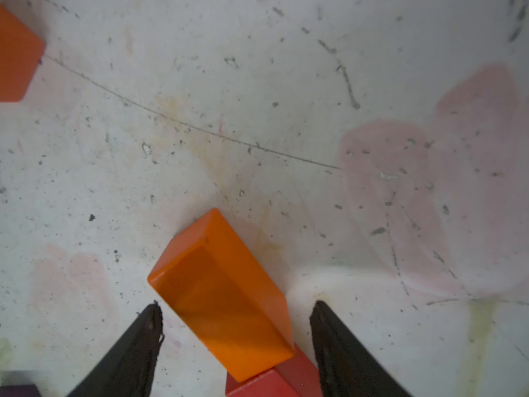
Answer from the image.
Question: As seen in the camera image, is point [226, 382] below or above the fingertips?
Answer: Below

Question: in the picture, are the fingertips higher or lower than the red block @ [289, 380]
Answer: Higher

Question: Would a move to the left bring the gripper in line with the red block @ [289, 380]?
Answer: No

